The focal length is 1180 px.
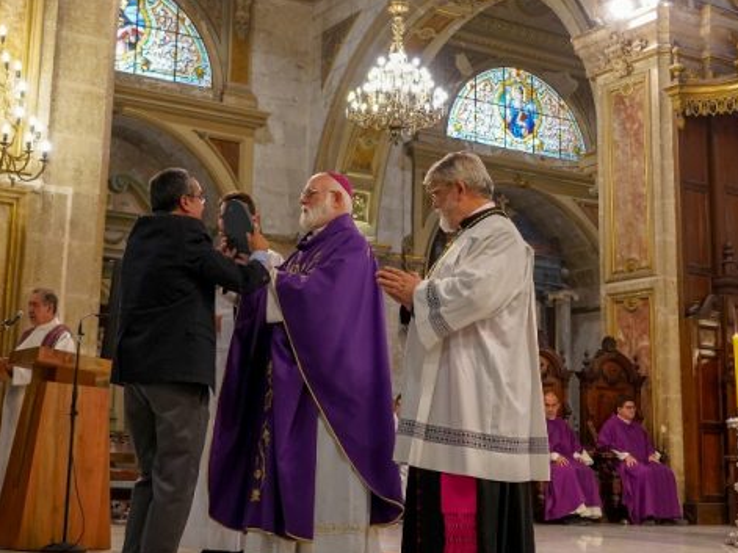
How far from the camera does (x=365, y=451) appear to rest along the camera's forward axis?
4190mm

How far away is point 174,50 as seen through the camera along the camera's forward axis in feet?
56.9

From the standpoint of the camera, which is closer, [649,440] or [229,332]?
[229,332]

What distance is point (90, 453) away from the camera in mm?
6361

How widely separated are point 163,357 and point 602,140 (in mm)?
9224

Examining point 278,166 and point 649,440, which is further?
point 278,166

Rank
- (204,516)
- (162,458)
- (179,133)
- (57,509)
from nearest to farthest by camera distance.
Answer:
(162,458) < (204,516) < (57,509) < (179,133)

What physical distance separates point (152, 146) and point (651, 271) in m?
8.32

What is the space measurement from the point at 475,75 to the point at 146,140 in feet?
18.4

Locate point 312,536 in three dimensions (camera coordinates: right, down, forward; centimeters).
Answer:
(-19, 89, 409)

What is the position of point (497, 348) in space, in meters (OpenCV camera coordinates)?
(0.41, 0.23, 3.79)

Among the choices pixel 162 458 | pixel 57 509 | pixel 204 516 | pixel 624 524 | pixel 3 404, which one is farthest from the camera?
pixel 624 524

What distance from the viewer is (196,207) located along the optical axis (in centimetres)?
432

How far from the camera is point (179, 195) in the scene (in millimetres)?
4257

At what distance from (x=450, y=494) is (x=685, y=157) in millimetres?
8918

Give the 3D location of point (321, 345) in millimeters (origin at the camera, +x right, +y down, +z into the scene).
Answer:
(-167, 242, 4180)

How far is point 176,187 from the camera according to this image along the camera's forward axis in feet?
14.0

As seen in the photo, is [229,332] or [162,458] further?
[229,332]

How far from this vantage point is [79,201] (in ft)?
26.7

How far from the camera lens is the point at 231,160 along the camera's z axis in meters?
17.3

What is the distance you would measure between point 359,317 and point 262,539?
0.87 meters

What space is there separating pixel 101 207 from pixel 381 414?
14.7 feet

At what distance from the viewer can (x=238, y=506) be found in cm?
437
